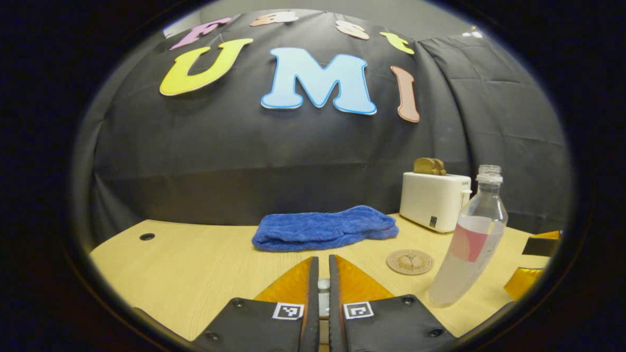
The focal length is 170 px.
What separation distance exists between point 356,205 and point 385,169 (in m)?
0.17

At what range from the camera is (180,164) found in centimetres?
40.3

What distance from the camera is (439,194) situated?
0.34 metres

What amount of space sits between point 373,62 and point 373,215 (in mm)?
688

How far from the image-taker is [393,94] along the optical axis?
1.769 ft

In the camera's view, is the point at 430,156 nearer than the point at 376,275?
No

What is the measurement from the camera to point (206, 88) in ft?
1.33

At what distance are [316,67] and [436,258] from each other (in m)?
0.71

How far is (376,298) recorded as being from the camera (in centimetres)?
6.4

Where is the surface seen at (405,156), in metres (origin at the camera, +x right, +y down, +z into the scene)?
(0.344, -0.087, 0.556)

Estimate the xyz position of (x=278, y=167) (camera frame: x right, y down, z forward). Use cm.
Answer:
(-10.0, -3.0, 47.5)

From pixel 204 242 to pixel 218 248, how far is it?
0.194 ft

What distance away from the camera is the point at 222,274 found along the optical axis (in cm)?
21.3

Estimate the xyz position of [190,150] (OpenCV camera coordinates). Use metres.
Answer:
(-0.376, -0.095, 0.409)

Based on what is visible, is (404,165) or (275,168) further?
(404,165)

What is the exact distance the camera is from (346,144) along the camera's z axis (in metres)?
0.51

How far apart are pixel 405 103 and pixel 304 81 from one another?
40.6 cm

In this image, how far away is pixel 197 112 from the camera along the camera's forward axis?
15.95 inches

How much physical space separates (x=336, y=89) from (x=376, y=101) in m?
0.15

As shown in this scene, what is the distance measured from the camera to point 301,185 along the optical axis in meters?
0.49

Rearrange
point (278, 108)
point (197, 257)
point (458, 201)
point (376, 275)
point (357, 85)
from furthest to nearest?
point (357, 85) → point (278, 108) → point (458, 201) → point (197, 257) → point (376, 275)

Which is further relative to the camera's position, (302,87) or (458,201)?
(302,87)

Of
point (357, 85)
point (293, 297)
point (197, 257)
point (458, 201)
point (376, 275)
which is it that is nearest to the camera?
point (293, 297)
